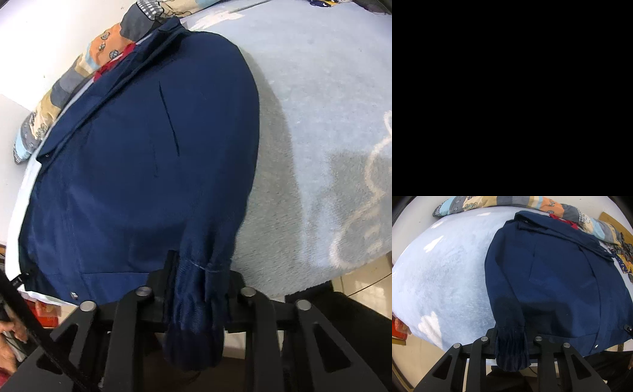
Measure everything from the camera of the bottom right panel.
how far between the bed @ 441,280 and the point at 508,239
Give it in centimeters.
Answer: 15.7 centimeters.
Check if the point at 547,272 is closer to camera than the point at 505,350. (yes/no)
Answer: No.
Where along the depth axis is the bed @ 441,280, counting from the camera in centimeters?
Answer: 13.5 centimeters.
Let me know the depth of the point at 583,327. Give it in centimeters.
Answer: 11.6 centimeters.
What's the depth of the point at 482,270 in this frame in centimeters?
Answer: 14.3 centimeters.
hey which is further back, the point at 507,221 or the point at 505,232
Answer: The point at 507,221.
